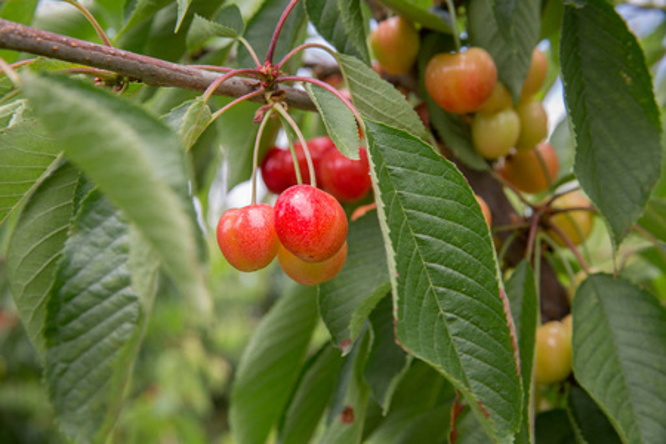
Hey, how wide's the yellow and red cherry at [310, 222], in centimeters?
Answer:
Approximately 2.2 centimeters
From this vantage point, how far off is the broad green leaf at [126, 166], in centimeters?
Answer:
Approximately 22.6 centimeters
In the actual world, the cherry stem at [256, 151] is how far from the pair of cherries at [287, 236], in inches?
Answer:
Approximately 1.5 inches
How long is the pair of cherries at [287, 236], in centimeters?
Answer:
Approximately 4.1 centimeters
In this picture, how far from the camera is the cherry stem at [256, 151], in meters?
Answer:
Approximately 0.329 meters
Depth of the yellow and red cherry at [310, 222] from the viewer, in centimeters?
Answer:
Approximately 30.3 centimeters
